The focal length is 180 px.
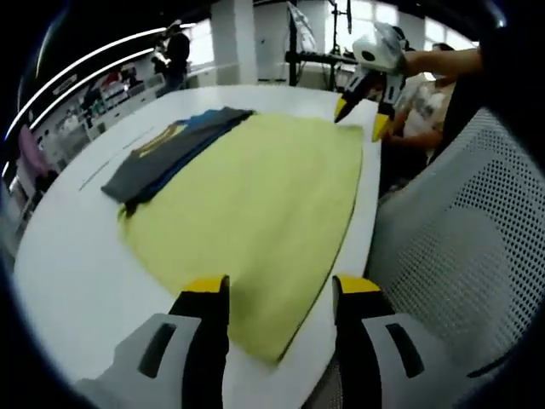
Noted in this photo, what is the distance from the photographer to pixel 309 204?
19.0cm

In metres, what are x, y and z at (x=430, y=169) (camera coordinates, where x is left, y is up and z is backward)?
(-0.146, 0.029, -0.128)

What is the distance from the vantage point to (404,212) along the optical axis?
146 millimetres

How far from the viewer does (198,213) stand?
18.2 cm

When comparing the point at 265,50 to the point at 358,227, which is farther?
the point at 265,50

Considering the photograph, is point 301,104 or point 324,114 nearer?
point 324,114

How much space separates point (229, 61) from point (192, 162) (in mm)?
4546

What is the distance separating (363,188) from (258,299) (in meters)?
0.169

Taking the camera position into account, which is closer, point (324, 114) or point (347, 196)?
point (347, 196)

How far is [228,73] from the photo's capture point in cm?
326.4

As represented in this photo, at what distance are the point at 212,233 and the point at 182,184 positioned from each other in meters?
0.096

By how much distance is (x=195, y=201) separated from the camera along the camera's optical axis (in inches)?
7.65

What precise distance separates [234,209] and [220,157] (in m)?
0.108

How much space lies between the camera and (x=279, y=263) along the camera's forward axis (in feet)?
0.475

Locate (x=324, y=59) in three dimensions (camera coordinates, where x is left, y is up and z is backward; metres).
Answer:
(-0.177, 0.563, -0.544)

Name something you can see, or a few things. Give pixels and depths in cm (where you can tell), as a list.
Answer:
- yellow template (255, 213): 18.2 cm
- white tabletop (68, 281)
- dark garment (174, 149): 27.6 cm

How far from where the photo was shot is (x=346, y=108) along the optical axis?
0.285 m

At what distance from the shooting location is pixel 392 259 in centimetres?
12.8
